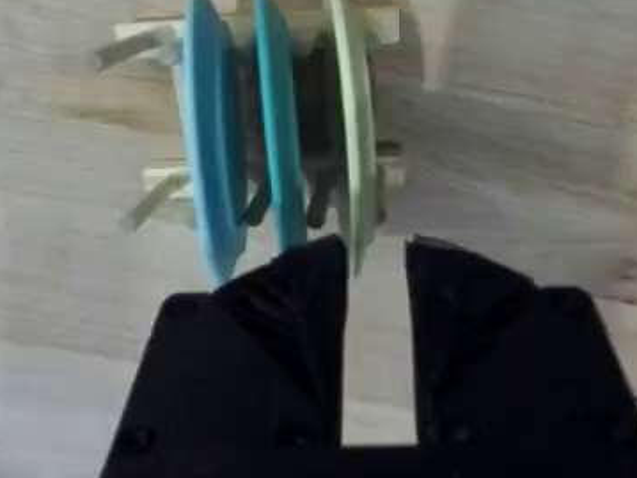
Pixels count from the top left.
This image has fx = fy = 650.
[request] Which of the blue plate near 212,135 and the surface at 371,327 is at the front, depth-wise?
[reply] The blue plate near 212,135.
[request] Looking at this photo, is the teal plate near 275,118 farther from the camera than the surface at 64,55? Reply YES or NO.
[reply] NO.
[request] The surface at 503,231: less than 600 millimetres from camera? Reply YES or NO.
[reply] YES.
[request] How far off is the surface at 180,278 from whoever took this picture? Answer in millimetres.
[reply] 358 millimetres.
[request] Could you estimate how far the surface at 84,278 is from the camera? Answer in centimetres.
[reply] 36.3 centimetres.
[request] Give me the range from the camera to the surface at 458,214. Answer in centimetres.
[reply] 32.8 centimetres.
